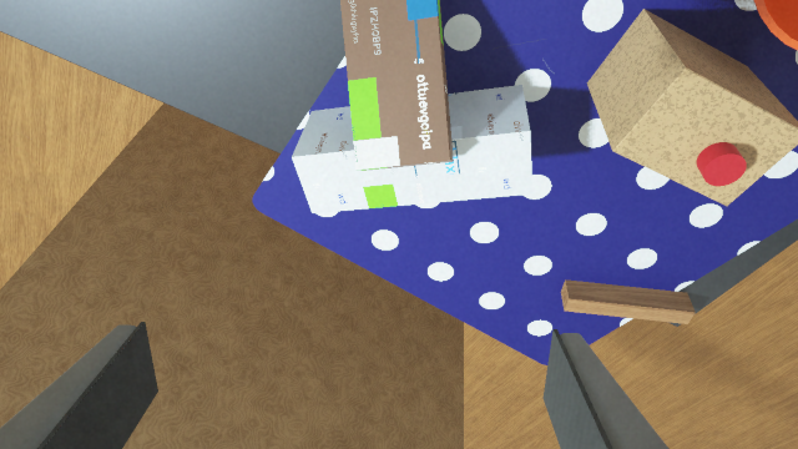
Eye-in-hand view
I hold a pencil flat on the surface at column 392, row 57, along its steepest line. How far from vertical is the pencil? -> Approx. 53 degrees.
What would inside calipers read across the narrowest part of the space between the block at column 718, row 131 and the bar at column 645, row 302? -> Approx. 13 cm.
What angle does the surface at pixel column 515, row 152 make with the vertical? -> Approx. 90 degrees.
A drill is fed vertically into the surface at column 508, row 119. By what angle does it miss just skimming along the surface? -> Approx. 0 degrees.
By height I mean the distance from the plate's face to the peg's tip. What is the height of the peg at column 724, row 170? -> Approx. 1 cm.
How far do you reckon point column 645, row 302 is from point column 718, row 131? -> Approx. 18 cm.
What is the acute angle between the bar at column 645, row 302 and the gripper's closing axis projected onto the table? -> Approx. 3 degrees.
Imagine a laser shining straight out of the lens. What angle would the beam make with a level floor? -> Approx. 49 degrees.
